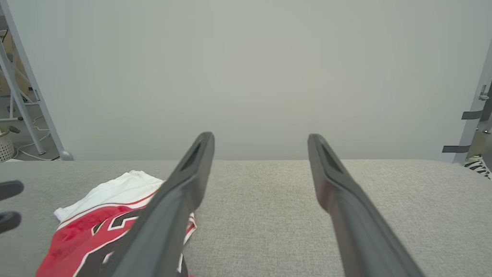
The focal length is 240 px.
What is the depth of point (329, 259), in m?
0.24
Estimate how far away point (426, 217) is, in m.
0.29
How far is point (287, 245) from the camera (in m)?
0.26
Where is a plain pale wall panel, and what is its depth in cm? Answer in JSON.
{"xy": [253, 41], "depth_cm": 54.6}
